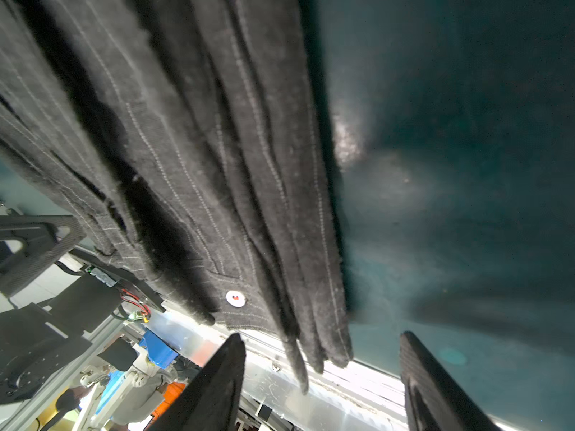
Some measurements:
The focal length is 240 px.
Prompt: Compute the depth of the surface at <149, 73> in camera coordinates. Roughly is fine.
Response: 7 cm

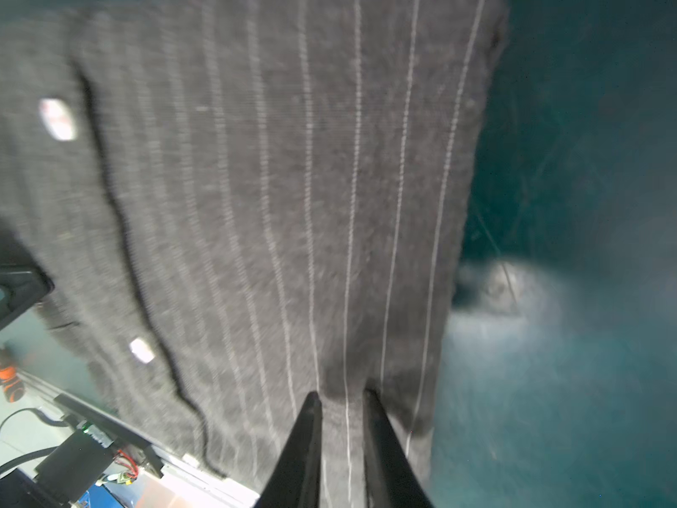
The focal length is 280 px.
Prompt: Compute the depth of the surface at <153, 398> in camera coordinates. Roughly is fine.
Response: 15 cm

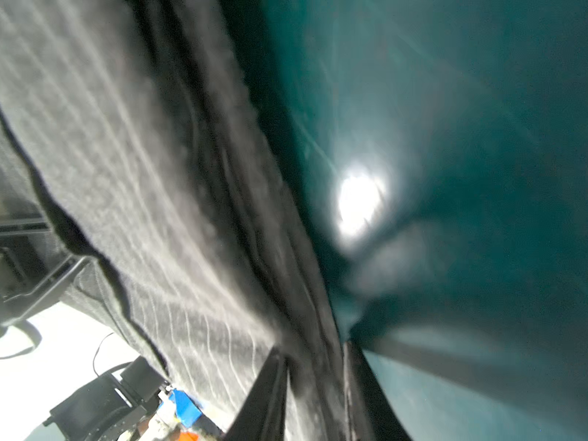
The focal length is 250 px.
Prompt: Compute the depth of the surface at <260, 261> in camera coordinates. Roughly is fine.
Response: 8 cm

